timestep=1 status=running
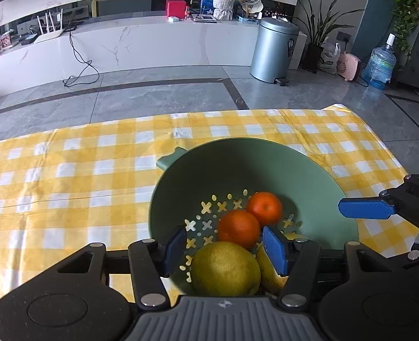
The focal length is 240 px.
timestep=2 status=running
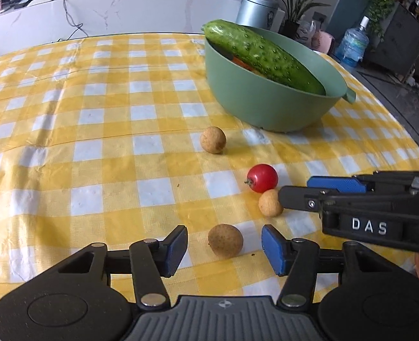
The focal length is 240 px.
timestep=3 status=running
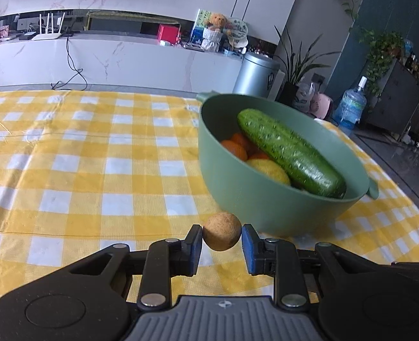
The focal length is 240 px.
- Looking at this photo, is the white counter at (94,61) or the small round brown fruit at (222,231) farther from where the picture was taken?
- the white counter
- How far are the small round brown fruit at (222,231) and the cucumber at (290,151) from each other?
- 114 mm
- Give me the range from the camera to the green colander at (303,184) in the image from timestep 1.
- 267 mm
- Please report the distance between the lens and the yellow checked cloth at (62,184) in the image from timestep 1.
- 297 mm
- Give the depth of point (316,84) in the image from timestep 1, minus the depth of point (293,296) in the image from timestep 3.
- 1508 mm
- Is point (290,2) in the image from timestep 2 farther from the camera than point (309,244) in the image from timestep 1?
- yes
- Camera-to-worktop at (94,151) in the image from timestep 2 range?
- 222 mm
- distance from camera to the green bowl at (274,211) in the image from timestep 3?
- 184 mm
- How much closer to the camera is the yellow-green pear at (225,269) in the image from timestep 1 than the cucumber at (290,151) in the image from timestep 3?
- 31 mm
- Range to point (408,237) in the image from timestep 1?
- 278 mm
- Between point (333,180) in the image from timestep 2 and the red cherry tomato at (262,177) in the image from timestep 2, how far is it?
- 65 mm
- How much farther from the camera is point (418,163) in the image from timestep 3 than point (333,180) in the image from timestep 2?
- 2176 mm
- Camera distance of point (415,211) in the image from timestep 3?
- 364 mm
